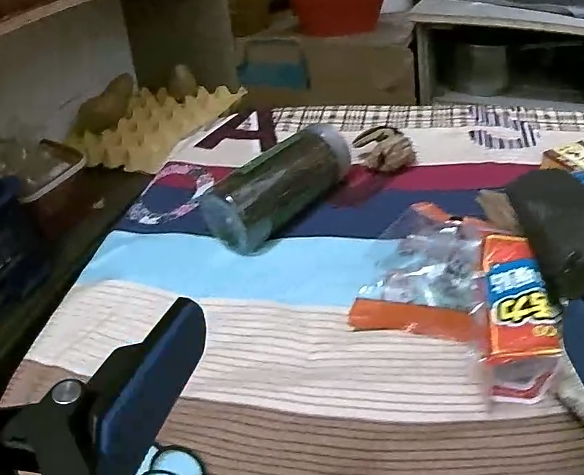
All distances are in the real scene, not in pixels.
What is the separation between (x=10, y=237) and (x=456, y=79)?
0.885 metres

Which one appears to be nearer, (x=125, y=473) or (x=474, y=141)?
(x=125, y=473)

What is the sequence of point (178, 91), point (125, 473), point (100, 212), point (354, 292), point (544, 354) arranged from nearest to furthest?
point (125, 473)
point (544, 354)
point (354, 292)
point (100, 212)
point (178, 91)

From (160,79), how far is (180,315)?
2.905 feet

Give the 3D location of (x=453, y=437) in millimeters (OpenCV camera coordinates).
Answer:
(76, 104, 196)

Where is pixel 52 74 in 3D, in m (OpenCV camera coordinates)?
(-0.463, -0.278, 0.692)

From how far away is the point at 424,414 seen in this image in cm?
21.2

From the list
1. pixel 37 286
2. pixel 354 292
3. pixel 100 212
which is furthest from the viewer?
pixel 100 212

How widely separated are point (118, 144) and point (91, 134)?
0.084 meters

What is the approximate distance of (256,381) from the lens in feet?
0.812

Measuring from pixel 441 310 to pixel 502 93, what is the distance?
31.28 inches

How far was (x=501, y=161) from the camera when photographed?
1.252 feet

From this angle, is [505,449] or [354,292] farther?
[354,292]

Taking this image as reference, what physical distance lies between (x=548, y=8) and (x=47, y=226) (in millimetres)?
979

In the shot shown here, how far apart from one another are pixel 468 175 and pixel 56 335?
375 millimetres

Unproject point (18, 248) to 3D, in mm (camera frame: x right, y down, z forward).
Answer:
(-332, 24, 453)

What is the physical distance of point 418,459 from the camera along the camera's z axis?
191mm

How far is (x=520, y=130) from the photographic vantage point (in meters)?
0.410

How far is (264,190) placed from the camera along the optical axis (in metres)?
0.331

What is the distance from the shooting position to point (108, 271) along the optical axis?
0.341m

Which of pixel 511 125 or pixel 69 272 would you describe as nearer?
pixel 511 125

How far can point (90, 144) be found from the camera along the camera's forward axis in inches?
27.95

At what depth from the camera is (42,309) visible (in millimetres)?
470
